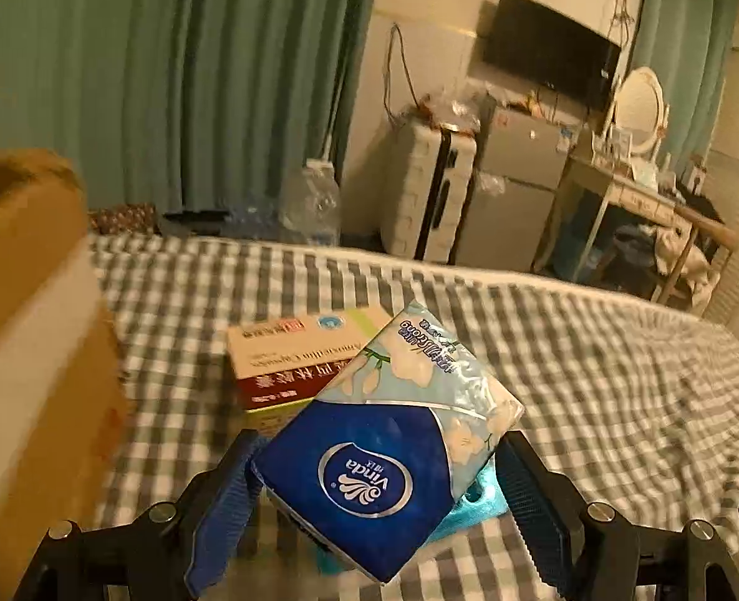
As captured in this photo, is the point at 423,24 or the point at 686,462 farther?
the point at 423,24

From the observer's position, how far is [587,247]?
5.155 ft

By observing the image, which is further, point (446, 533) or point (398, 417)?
point (446, 533)

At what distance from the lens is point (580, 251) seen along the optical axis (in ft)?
5.345

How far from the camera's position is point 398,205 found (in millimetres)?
1478

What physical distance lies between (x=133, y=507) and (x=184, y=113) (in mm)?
1879

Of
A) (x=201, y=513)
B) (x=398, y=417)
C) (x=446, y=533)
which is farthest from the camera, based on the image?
(x=446, y=533)

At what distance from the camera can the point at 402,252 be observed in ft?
5.166

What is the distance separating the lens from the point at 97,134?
3.361 feet

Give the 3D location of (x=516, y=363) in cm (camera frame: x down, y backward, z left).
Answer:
(4.3, -25.1, -10.2)

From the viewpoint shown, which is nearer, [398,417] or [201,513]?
[201,513]

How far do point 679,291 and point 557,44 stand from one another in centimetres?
125.4

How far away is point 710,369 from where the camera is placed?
0.274 meters

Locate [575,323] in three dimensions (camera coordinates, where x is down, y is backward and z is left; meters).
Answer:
(0.016, -0.275, -0.164)

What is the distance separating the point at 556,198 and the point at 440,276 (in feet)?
5.346

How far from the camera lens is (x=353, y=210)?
1.841 m

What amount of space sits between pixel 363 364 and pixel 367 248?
165.1cm

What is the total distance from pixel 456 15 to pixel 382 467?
1.904 metres

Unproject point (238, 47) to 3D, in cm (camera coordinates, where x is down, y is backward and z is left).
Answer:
(-117.6, -142.2, 60.3)

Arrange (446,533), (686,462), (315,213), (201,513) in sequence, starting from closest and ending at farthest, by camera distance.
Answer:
(201,513)
(446,533)
(686,462)
(315,213)

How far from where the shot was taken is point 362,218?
1.862 meters

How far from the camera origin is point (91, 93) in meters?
0.896

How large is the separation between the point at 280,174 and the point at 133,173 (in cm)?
70.7
